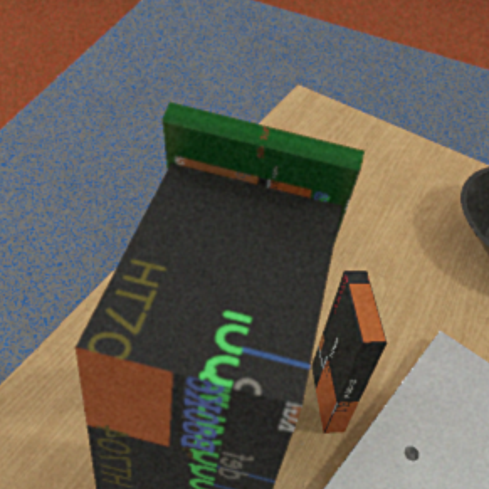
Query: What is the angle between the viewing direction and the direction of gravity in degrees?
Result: 43
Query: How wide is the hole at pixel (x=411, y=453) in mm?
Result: 9
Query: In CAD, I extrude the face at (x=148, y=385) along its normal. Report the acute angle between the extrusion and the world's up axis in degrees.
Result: 90
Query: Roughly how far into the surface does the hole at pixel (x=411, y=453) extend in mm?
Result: 8
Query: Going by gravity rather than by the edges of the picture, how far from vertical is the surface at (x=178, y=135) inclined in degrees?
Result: 13
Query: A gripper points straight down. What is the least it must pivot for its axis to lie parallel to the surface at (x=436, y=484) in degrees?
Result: 90
